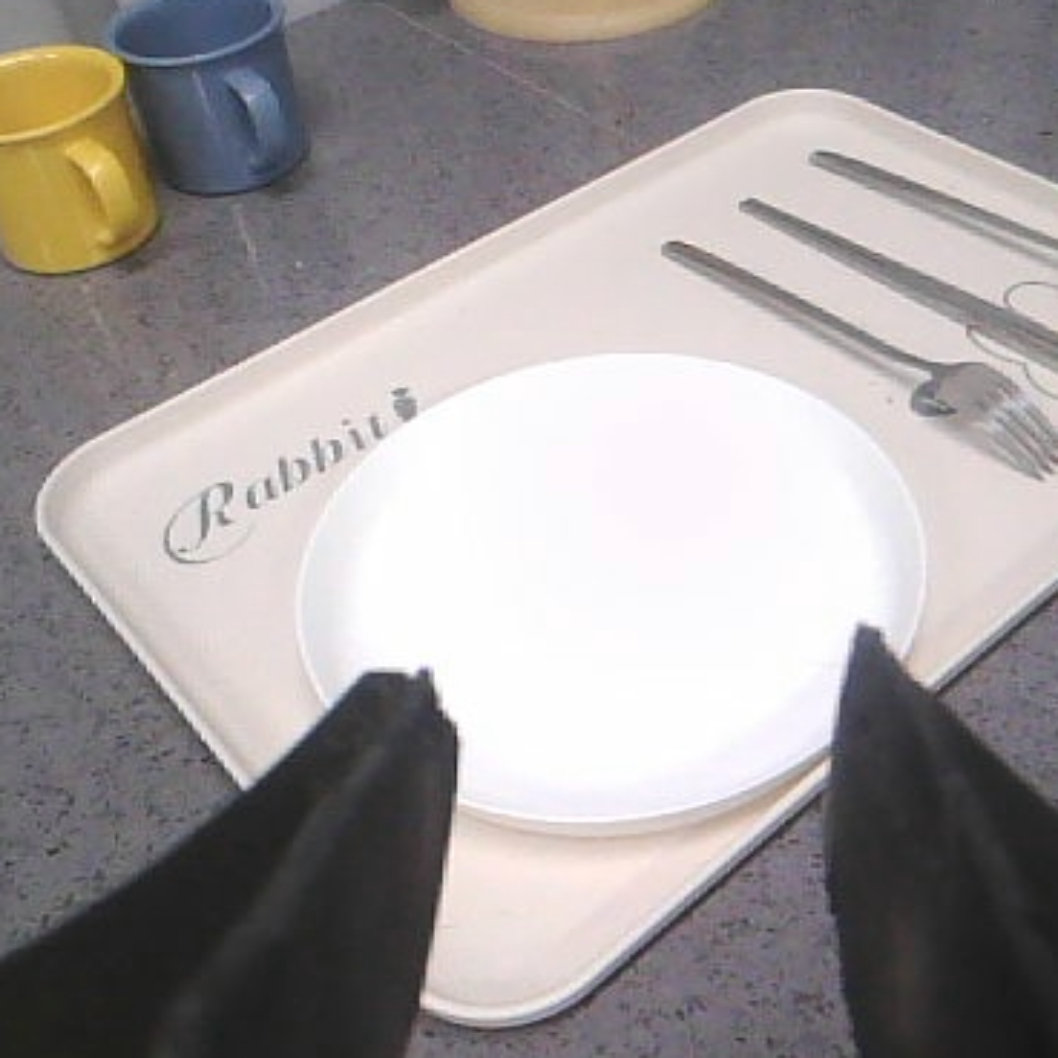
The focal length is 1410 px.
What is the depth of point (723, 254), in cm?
55.6
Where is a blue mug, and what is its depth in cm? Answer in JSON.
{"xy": [211, 84], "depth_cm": 57.9}
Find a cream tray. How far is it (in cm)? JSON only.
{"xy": [550, 300], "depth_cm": 54.1}
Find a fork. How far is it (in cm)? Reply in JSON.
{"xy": [967, 389], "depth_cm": 48.3}
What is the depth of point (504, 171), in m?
0.618
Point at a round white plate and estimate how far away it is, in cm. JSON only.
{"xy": [610, 579], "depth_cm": 42.6}
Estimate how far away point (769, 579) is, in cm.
42.0
